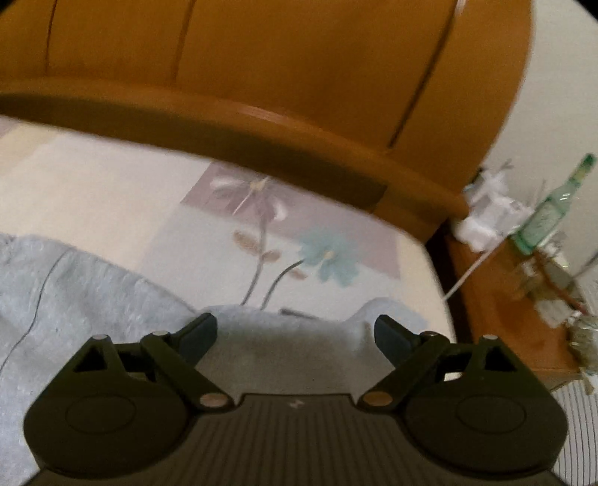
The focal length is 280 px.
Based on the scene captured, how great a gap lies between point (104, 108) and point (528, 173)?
0.822 meters

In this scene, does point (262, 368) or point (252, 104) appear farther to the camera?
point (252, 104)

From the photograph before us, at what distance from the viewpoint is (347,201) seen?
0.325 metres

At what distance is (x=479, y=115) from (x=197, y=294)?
33.7 cm

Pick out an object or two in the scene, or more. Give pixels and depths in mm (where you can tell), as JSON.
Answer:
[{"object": "green glass bottle", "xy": [545, 213]}, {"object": "nightstand", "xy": [504, 306], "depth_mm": 269}, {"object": "curved wooden headboard", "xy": [299, 75], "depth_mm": 246}]

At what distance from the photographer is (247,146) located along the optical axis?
287mm

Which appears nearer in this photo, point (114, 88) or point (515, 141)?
point (114, 88)

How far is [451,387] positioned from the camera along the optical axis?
0.199ft

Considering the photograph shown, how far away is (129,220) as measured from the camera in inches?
8.21

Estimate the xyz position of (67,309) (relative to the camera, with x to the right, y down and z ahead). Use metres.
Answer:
(-0.124, 0.031, 0.112)

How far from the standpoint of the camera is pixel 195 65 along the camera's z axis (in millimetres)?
240

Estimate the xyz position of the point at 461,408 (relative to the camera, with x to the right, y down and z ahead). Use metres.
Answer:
(0.042, 0.039, 0.053)

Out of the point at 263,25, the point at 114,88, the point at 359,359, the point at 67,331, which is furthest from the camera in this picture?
the point at 114,88

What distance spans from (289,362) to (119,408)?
4.07 inches

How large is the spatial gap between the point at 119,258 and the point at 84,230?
4.9 centimetres

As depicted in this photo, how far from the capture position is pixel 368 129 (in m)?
0.274

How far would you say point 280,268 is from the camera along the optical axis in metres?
0.225

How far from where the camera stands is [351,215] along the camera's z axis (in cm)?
31.3
